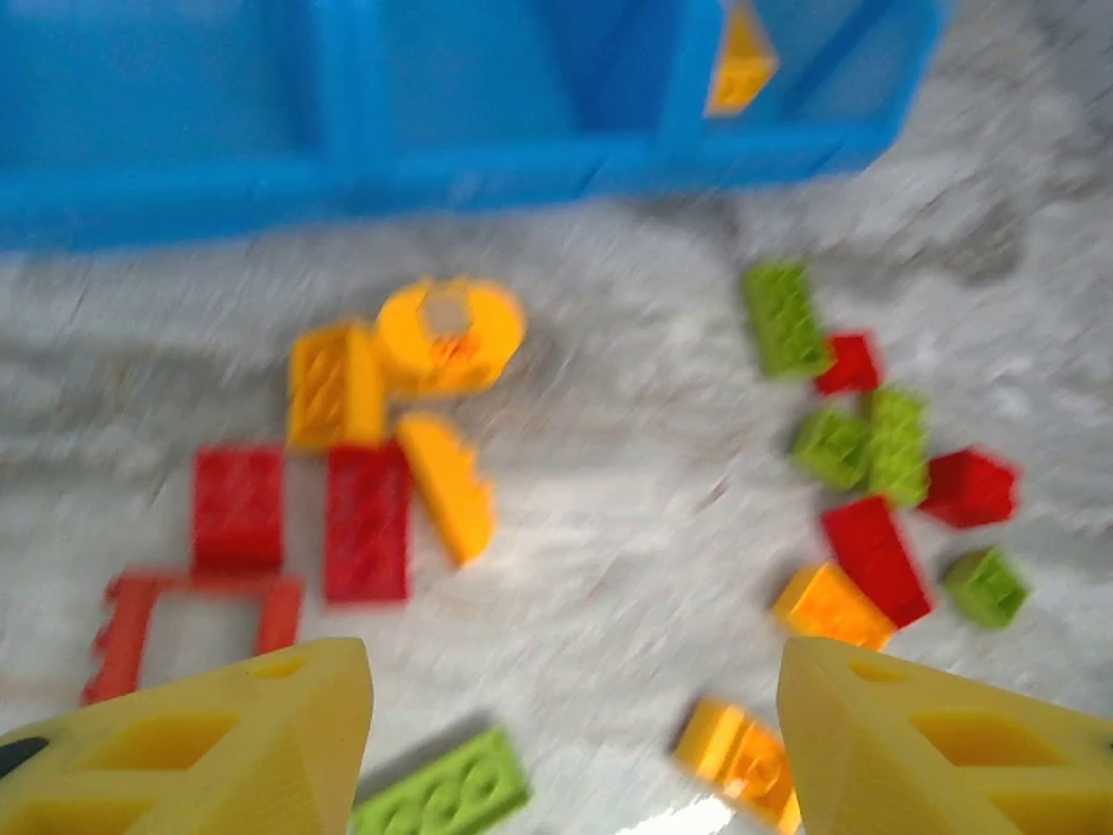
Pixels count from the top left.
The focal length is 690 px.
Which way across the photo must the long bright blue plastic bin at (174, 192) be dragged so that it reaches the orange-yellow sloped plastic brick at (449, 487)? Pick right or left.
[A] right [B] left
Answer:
A
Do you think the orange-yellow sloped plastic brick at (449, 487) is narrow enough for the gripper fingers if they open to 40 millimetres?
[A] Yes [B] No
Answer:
A
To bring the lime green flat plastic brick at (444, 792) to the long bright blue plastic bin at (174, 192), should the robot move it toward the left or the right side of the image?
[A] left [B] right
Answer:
A
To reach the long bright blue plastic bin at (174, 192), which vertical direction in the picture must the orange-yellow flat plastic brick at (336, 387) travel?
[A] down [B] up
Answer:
B
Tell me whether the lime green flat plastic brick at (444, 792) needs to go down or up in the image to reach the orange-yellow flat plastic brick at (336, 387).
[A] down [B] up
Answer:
B
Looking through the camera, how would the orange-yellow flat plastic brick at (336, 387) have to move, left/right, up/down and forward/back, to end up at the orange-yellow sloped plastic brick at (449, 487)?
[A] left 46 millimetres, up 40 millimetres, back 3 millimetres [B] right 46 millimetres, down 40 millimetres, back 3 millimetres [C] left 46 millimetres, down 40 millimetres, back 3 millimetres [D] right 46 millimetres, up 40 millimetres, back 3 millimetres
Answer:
B
